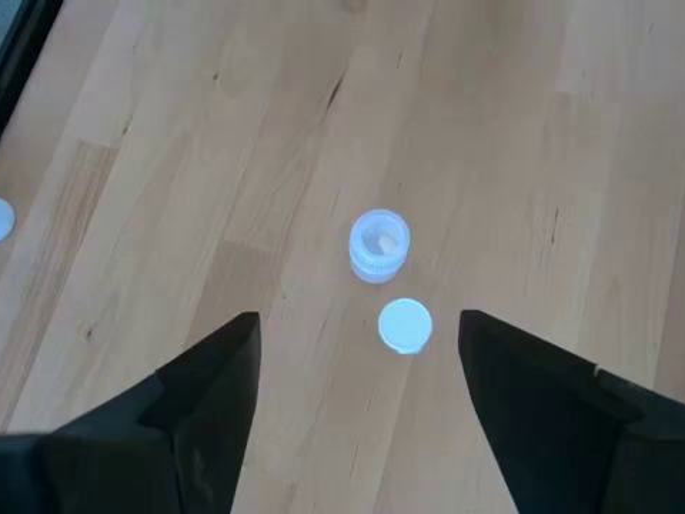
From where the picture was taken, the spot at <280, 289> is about 11.8 in away.
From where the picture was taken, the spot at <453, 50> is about 12.9 in away.
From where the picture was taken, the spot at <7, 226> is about 12.3 in away.
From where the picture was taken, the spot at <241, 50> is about 13.3 in away.
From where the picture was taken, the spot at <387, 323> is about 9.0 in away.
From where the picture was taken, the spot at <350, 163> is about 12.4 in away.
